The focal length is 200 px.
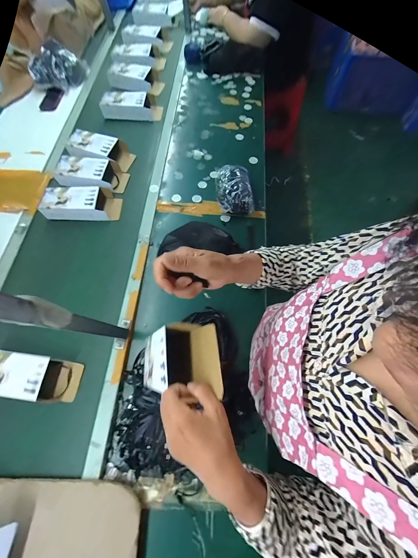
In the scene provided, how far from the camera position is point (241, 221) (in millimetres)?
728

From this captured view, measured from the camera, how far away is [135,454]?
0.49 meters

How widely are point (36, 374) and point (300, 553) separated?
0.60 metres

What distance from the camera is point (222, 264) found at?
0.26m

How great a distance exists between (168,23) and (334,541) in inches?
75.77

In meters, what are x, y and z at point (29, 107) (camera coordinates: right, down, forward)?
(-0.857, -0.818, 0.973)

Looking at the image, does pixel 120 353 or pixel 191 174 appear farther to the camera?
pixel 191 174

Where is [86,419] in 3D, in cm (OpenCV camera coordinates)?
(-45.8, 52.6, 76.3)

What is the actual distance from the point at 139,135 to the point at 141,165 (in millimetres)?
167

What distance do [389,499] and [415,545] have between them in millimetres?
24

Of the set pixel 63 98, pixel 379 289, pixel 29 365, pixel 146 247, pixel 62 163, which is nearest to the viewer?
pixel 379 289

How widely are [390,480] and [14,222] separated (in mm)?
1086

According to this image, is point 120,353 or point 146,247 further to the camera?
point 146,247

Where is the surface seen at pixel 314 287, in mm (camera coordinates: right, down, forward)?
(162, 13, 314)

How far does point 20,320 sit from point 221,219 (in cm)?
61.1

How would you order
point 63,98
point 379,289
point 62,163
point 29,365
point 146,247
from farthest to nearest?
point 63,98 > point 62,163 > point 146,247 > point 29,365 > point 379,289

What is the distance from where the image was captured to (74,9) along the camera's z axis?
3.449ft

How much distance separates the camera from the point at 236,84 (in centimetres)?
95.8

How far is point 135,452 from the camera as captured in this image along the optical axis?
0.49 m

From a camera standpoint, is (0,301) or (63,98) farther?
(63,98)

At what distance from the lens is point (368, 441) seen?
19.0 cm

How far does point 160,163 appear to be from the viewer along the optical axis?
833mm

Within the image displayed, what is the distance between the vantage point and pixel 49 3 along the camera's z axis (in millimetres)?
1066
